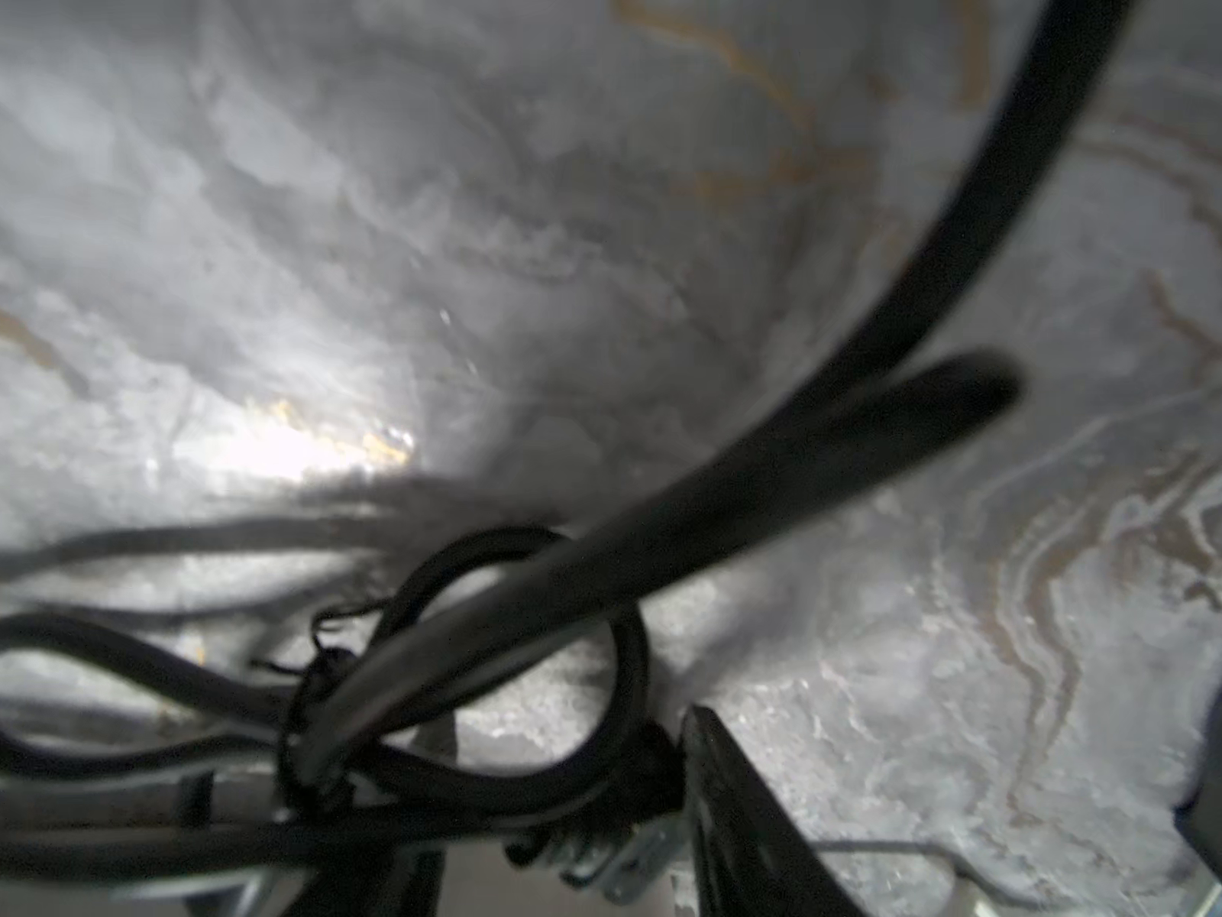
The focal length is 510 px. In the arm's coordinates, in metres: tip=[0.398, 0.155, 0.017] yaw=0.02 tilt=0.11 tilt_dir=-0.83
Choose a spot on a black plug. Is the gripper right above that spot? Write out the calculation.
Black plug: at (601, 842)
Going straight down, the gripper lands at: (574, 701)
Offset right in the image ≈ 0.004 m
Offset up in the image ≈ -0.010 m
Image right, in the arm's axes = (cos(yaw), sin(yaw)) = (cos(0.02), sin(0.02)) = (1.000, 0.020)
Image up, in the arm's axes = (-sin(yaw), cos(yaw)) = (-0.020, 1.000)
Move = offset right × image right + offset up × image up = 0.004 × (1.000, 0.020) + (-0.010) × (-0.020, 1.000) = (0.004, -0.010) m
New position = tip + move = (0.398, 0.155) + (0.004, -0.010) = (0.402, 0.145) m
Length of the move = √(0.004² + (-0.010)²) = 0.011 m
Lined up (within 0.02 m)? 0.011 < 0.02, so yes
